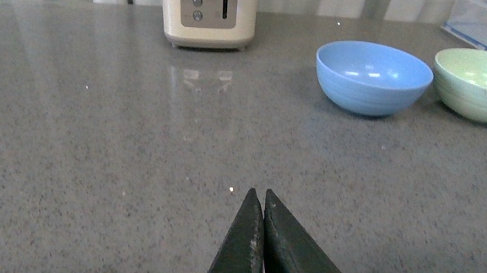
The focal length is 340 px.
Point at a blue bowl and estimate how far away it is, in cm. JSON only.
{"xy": [374, 77], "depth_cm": 44.9}
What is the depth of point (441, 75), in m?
0.399
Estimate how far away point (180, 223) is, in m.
0.262
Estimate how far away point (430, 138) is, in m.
0.372
